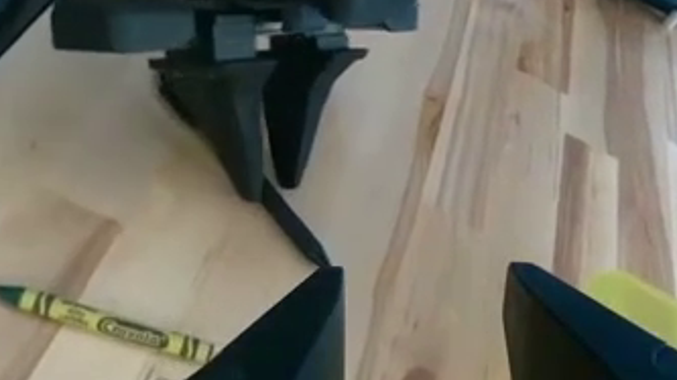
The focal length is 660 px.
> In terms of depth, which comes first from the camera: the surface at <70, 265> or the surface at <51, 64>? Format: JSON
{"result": "surface at <70, 265>"}
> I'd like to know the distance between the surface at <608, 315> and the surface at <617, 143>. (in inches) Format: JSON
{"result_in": 16.7}
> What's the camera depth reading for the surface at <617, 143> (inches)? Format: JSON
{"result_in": 18.4}
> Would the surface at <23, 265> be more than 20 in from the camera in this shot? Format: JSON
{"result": false}
